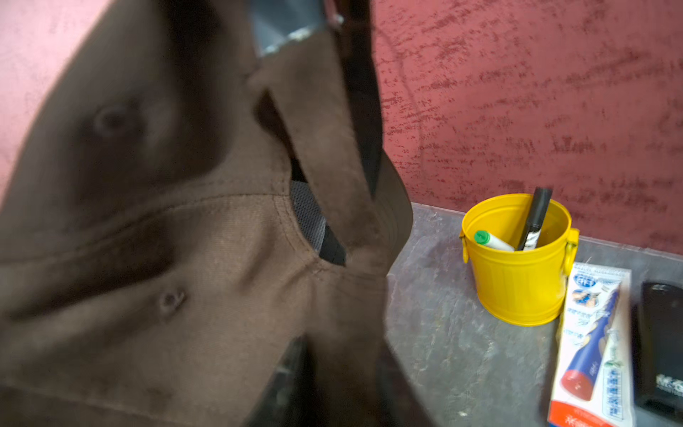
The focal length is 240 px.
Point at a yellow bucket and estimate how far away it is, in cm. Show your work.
Location: (518, 280)
Opposite edges: (502, 320), (528, 194)
Apparent span = √((528 − 502)² + (320 − 194)²) = 129 px
Actual span ≈ 14.7 cm
Depth = focal length × actual span ÷ apparent span = 240 × 14.7 ÷ 129 = 27.3 cm
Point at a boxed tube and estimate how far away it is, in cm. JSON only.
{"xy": [592, 343], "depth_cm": 23.5}
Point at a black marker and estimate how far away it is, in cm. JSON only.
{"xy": [536, 218], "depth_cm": 26.1}
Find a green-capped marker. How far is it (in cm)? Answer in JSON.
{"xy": [488, 239], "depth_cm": 25.4}
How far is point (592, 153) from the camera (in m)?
0.313
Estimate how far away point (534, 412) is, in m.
0.228
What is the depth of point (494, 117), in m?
0.378
